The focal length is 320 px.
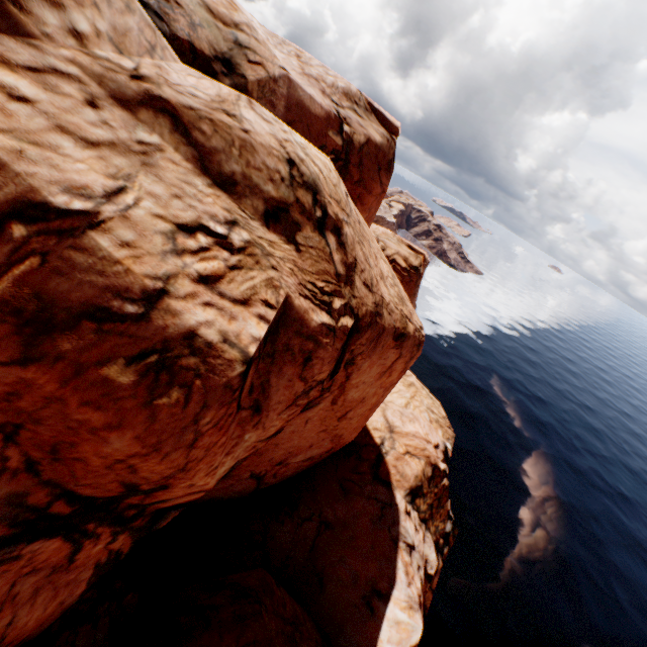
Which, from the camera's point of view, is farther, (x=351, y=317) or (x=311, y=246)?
(x=351, y=317)

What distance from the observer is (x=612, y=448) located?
6638 centimetres

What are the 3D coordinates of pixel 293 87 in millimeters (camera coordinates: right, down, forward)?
(-1046, -8277, 11344)

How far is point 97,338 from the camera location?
4.07 meters

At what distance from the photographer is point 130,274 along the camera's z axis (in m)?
4.35

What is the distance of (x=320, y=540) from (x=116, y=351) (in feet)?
44.8

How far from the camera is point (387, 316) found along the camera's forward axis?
11094 mm

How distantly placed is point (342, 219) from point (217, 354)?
19.6 ft

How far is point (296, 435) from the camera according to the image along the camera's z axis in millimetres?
11578

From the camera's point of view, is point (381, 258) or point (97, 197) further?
point (381, 258)

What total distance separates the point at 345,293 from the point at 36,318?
21.1 ft

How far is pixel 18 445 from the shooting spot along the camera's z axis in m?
4.27

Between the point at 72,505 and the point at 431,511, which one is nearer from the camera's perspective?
the point at 72,505

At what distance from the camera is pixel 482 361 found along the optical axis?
231 feet

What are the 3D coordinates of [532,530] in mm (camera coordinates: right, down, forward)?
(25208, 24963, 39062)

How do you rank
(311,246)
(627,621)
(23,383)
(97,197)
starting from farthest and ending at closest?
1. (627,621)
2. (311,246)
3. (97,197)
4. (23,383)

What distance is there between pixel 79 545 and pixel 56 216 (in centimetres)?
537

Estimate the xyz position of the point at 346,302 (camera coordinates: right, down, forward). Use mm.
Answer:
(619, -564, 8805)

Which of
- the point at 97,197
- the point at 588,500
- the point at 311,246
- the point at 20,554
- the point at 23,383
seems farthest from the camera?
the point at 588,500

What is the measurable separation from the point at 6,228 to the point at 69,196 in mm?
778

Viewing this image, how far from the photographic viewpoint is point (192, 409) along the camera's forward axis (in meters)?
4.70

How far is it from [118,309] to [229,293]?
5.38ft

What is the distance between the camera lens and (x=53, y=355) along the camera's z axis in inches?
150
